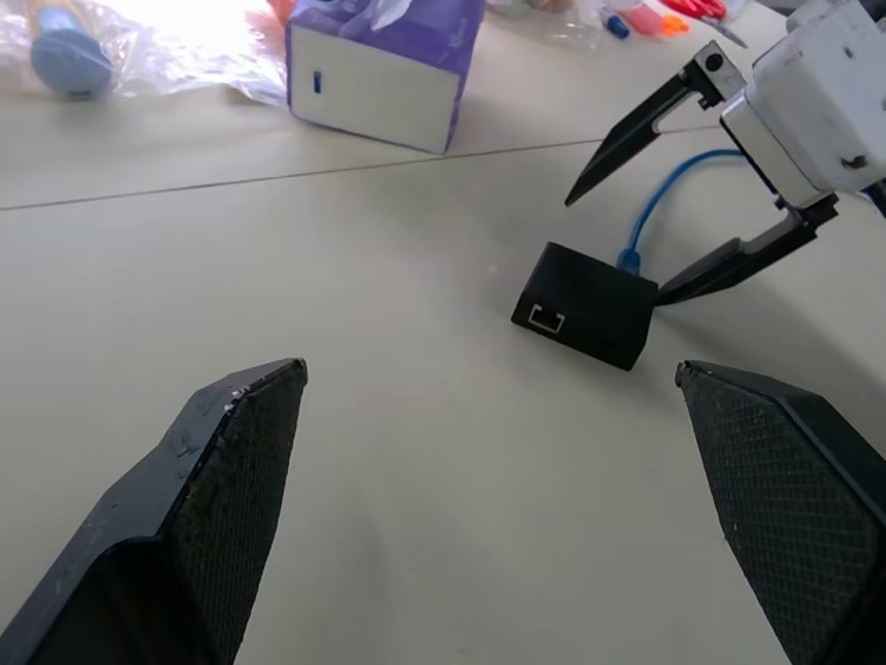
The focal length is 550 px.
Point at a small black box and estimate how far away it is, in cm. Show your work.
Location: (589, 305)
Edges: (529, 280), (647, 329)
Size in the image = sqrt((647 - 529)^2 + (329 - 280)^2) = 128 px
Actual size ≈ 4.9 cm
Depth = focal length * actual size / size in the image = 550 * 4.9 / 128 = 21.1 cm
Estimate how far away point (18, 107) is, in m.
0.239
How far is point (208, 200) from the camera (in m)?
0.226
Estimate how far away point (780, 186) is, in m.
0.185
